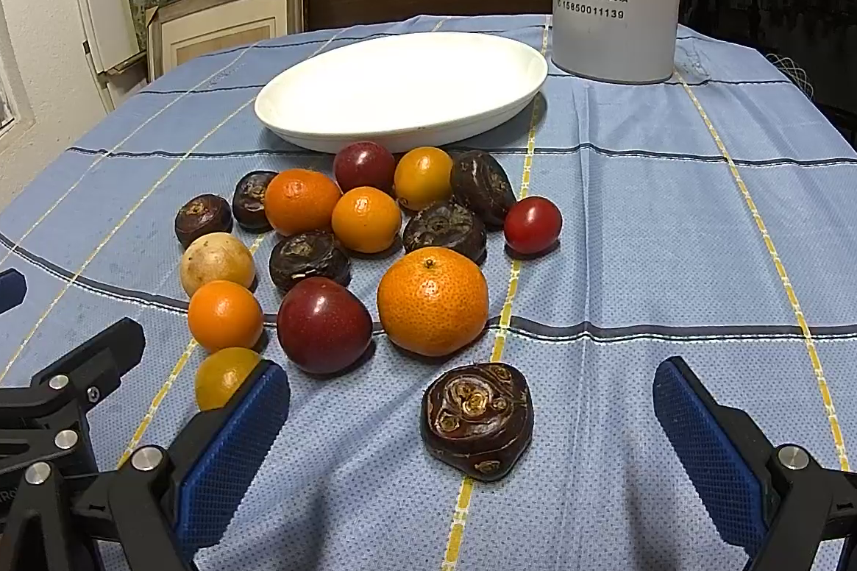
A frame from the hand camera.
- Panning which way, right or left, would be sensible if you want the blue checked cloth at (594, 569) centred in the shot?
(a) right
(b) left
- a
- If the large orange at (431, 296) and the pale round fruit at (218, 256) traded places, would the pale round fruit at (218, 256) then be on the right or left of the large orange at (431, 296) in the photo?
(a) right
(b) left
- a
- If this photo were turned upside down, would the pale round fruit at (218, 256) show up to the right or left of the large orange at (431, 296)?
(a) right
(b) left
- a
